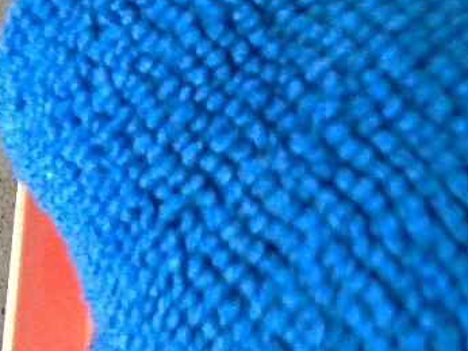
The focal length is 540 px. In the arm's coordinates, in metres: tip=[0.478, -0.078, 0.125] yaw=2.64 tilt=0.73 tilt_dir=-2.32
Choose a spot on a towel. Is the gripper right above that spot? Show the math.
Towel: pixel (396, 195)
Where the gripper would land: (357, 308)
Offset right in the picture ≈ -0.008 m (measured parallel to the ground, though from here the point appears right of the landing spot)
Offset up in the picture ≈ 0.015 m
Picture right, in the arm's axes = (cos(yaw), sin(yaw)) = (cos(2.64), sin(2.64)) = (-0.877, 0.481)
Picture up, in the arm's axes = (-sin(yaw), cos(yaw)) = (-0.481, -0.877)
Move = offset right × picture right + offset up × picture up = -0.008 × (-0.877, 0.481) + 0.015 × (-0.481, -0.877) = (0.000, -0.017) m
New position = tip + move = (0.478, -0.078) + (0.000, -0.017) = (0.478, -0.095) m
Distance to move = √(0.000² + (-0.017)²) = 0.017 m
Lined up (within 0.02 m)? 0.017 < 0.02, so yes
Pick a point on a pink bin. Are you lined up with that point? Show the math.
Pink bin: pixel (39, 316)
Where the gripper would land: (357, 308)
Offset right in the picture ≈ -0.091 m
Offset up in the picture ≈ -0.010 m
Picture right, in the arm's axes = (cos(yaw), sin(yaw)) = (cos(2.64), sin(2.64)) = (-0.877, 0.481)
Picture up, in the arm's axes = (-sin(yaw), cos(yaw)) = (-0.481, -0.877)
Move = offset right × picture right + offset up × picture up = -0.091 × (-0.877, 0.481) + (-0.010) × (-0.481, -0.877) = (0.085, -0.035) m
New position = tip + move = (0.478, -0.078) + (0.085, -0.035) = (0.563, -0.113) m
Distance to move = √(0.085² + (-0.035)²) = 0.092 m
Lined up (within 0.02 m)? 0.092 ≥ 0.02, so no
